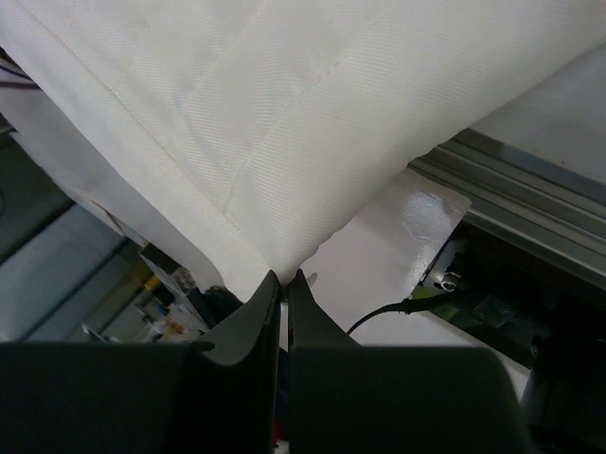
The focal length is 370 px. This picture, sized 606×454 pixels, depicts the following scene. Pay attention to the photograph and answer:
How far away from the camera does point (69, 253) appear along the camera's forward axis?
12.163 ft

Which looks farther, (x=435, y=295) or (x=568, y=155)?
(x=435, y=295)

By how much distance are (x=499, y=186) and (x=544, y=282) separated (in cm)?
6.1

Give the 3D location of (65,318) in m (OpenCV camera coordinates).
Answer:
(-2.401, 0.865, 3.709)

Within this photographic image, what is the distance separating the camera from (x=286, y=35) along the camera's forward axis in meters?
0.122

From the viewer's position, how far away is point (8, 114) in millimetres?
641

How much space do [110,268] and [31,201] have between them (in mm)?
1019

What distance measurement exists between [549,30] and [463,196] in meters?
0.095

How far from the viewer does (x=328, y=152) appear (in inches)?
4.94

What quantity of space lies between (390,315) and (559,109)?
0.223 meters

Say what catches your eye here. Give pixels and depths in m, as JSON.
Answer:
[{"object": "white panel", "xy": [417, 222], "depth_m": 0.208}]

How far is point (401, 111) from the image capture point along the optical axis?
4.47 inches

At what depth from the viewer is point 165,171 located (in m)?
0.158

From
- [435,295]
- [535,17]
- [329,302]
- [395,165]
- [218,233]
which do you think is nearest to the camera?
[535,17]

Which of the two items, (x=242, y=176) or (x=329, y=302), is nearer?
(x=242, y=176)

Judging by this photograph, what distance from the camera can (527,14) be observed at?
0.092 metres

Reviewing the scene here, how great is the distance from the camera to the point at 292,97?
12.6 cm

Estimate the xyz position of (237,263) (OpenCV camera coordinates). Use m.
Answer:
(-0.027, 0.013, 0.154)
